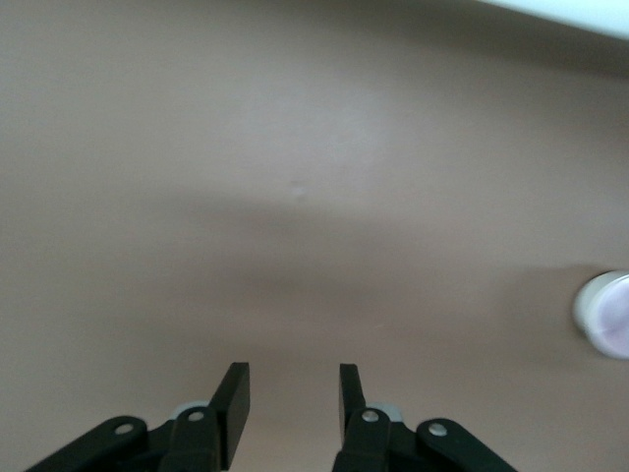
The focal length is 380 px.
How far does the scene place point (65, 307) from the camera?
0.544m

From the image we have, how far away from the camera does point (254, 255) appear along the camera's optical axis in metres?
0.530

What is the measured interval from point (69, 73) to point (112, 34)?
7.4cm

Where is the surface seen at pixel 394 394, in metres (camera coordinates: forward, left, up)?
(0.580, -0.118, -0.236)

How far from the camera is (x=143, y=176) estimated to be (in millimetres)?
504

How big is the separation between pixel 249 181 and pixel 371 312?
253mm

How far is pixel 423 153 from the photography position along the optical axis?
1.649ft

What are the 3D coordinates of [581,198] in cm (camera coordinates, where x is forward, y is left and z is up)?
(51.8, -36.2, 5.8)

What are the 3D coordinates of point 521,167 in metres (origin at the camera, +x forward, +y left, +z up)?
(0.508, -0.274, 0.097)

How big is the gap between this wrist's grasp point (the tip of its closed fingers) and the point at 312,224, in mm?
367

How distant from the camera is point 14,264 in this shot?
0.528m

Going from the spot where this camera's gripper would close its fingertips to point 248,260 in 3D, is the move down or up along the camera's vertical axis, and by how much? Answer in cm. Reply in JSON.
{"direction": "up", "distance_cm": 3.5}

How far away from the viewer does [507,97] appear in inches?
19.21

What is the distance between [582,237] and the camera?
53.0 centimetres

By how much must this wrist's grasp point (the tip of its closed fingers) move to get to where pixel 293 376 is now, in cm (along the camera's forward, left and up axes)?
(40.7, 2.6, -14.2)

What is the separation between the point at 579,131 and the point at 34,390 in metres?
0.861

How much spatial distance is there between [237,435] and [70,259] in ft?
1.646

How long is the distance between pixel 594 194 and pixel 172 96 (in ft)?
1.893

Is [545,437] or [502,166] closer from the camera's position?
[502,166]

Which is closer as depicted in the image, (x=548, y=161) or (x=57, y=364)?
(x=548, y=161)

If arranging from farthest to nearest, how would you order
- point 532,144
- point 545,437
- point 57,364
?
point 545,437, point 57,364, point 532,144

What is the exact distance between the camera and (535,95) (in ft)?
1.601

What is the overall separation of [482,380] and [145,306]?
0.513 metres

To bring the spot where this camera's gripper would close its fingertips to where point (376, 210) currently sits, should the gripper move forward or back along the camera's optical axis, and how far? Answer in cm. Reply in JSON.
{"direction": "forward", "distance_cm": 35.4}

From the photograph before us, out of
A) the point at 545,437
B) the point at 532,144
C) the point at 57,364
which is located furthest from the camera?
the point at 545,437

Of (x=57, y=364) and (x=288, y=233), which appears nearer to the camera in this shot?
(x=288, y=233)

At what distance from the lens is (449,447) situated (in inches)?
3.91
